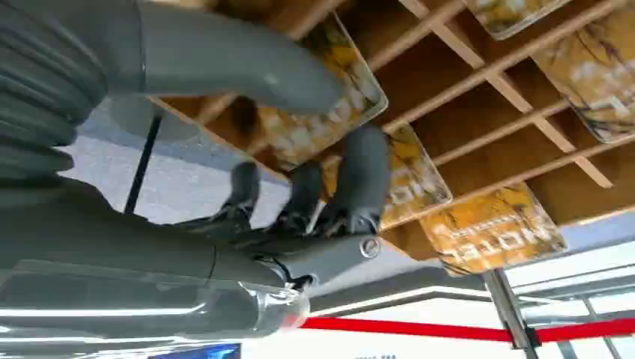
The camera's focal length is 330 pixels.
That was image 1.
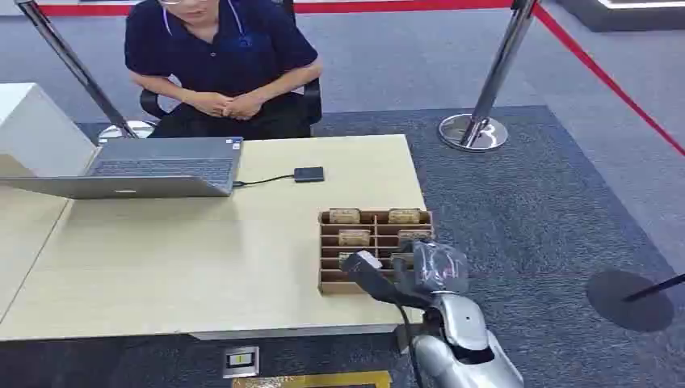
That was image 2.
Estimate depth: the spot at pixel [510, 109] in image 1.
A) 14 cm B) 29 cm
A
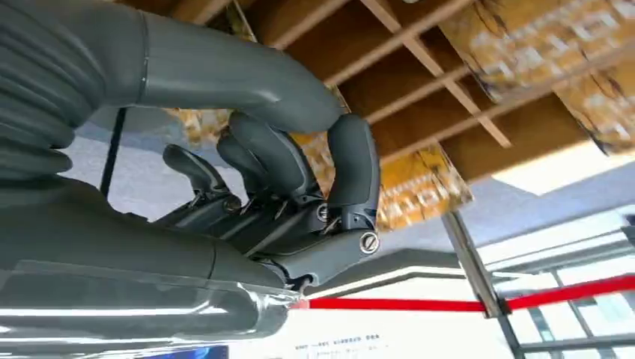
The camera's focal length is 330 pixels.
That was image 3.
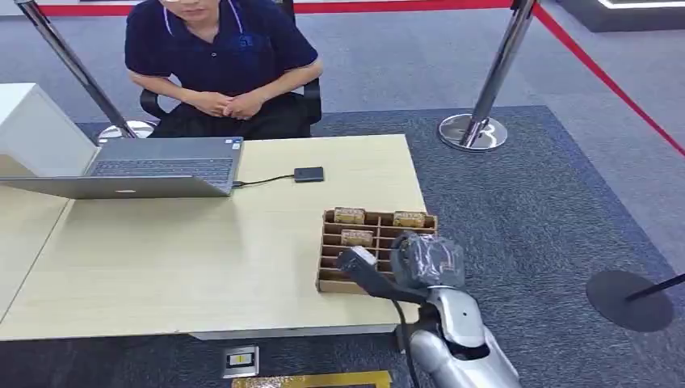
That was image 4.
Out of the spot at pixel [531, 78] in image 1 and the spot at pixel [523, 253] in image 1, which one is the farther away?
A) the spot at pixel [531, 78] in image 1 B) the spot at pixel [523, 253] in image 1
B
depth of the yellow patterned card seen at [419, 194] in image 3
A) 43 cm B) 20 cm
B
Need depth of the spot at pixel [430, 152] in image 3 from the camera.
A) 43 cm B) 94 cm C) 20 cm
C
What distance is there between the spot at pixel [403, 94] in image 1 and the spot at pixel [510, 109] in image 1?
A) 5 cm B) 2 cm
A
